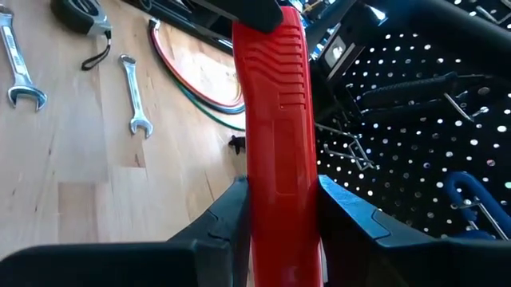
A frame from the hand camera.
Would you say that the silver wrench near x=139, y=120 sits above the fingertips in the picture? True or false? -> true
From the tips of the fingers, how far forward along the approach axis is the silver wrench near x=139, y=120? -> roughly 23.4 centimetres
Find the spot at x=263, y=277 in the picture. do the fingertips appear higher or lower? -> higher
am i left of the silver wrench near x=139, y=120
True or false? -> false
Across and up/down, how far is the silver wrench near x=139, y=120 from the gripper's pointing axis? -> 17.1 centimetres left, then 3.5 centimetres down
